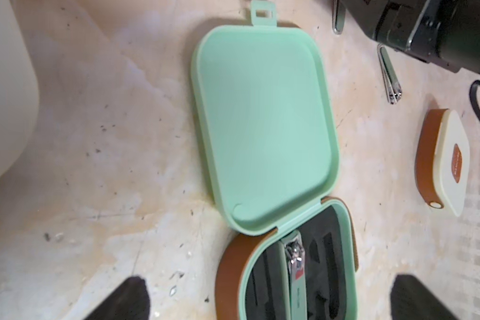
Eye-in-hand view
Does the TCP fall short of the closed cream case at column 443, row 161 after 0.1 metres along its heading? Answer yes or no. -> yes
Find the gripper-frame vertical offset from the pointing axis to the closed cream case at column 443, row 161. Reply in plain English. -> It's 0.118 metres down.
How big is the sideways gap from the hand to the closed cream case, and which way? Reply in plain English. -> Approximately 0.199 metres to the right.
